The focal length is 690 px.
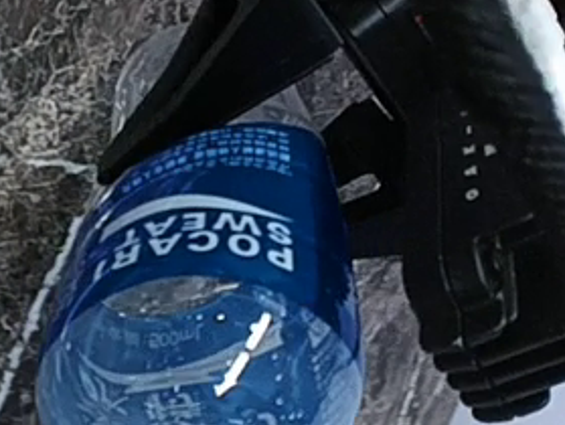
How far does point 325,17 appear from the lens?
0.468ft

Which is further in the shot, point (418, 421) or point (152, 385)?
point (418, 421)

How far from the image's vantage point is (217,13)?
16.6 cm

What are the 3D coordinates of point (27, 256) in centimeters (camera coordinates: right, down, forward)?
(-11.7, 2.0, 30.5)

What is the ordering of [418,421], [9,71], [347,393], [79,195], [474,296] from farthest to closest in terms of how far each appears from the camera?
1. [418,421]
2. [79,195]
3. [9,71]
4. [347,393]
5. [474,296]

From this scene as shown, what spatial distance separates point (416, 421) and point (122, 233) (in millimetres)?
583

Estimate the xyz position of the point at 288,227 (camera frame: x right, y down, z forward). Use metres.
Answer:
(0.001, 0.003, 0.127)

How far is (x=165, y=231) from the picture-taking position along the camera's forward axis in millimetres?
123

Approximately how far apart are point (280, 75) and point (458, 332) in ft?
0.265

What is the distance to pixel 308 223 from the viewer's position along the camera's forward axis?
0.132 m

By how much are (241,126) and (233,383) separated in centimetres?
6.6

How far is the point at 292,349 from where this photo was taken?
108 mm

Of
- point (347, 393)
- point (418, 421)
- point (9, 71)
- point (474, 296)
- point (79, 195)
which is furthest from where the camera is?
point (418, 421)

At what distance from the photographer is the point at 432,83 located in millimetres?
151

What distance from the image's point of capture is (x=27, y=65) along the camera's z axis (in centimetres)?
29.6

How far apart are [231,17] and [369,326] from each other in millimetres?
423

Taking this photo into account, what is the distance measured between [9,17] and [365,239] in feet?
0.663

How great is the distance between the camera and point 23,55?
0.966 feet

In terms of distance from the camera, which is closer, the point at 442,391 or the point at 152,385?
the point at 152,385

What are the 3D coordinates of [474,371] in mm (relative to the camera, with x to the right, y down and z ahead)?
(28, 22, 96)

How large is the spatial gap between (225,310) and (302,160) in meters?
0.049

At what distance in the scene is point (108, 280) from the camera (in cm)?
11.8
